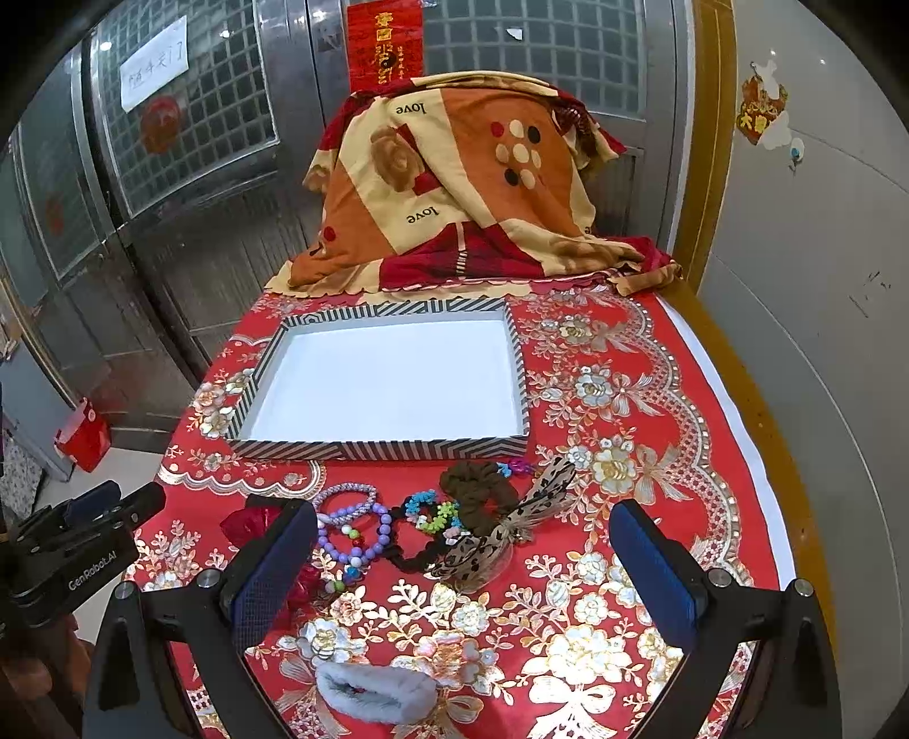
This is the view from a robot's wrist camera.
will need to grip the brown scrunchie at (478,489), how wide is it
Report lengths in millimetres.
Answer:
47 millimetres, roughly.
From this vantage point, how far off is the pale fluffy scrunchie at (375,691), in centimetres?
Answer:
17.4 centimetres from the camera.
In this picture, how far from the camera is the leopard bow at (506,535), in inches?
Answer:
Close to 10.5 inches.
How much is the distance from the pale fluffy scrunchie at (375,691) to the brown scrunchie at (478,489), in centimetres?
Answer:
Straight line: 18.3 centimetres.
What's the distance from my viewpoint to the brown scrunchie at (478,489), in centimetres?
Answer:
It's about 28.8 centimetres away.
